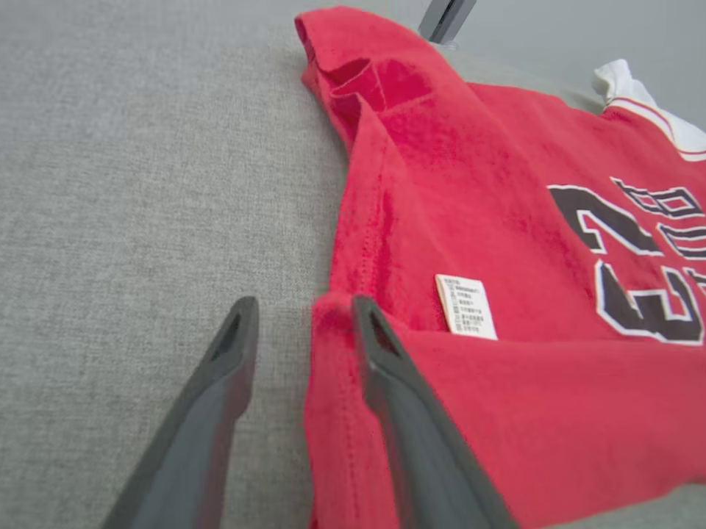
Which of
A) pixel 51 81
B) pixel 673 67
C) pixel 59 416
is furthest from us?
pixel 673 67

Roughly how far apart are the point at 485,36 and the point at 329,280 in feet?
2.177

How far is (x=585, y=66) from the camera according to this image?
26.99 inches

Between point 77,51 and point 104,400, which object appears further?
point 77,51

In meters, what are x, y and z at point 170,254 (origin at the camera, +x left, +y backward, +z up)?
(0.068, -0.128, 0.004)

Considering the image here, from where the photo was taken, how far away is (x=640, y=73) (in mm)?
703

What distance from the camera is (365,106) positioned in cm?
18.3

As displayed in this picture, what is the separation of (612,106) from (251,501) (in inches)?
14.44

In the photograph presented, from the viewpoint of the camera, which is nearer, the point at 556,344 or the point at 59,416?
the point at 59,416

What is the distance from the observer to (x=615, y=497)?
0.144m

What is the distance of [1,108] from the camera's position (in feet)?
0.448

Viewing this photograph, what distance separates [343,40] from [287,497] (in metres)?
0.211

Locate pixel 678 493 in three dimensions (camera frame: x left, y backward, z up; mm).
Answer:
(-146, -160, -102)

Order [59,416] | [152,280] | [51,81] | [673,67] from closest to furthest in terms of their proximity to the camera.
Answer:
[59,416] < [152,280] < [51,81] < [673,67]

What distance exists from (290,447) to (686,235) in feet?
0.957

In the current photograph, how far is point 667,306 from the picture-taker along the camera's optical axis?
19.8 cm

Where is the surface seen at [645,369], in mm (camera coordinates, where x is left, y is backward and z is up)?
(-134, -171, -48)

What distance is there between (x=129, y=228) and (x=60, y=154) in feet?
0.155

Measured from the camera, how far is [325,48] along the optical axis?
0.189 m

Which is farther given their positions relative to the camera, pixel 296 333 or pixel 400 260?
pixel 400 260

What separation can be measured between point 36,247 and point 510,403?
0.600 feet

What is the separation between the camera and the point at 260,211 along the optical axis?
0.495 feet

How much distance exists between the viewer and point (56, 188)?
4.97 inches
